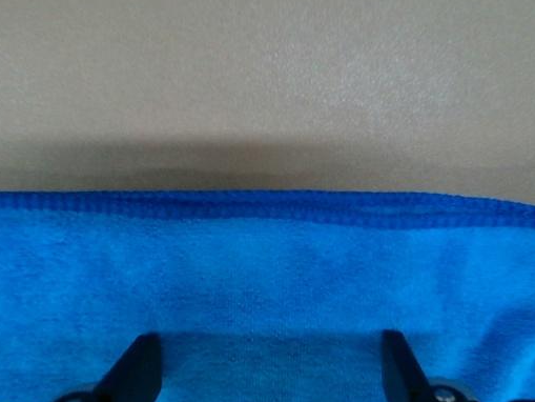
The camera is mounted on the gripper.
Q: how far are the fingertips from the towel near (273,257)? approximately 4.3 cm
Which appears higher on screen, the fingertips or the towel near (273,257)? the towel near (273,257)
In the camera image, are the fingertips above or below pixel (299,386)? above
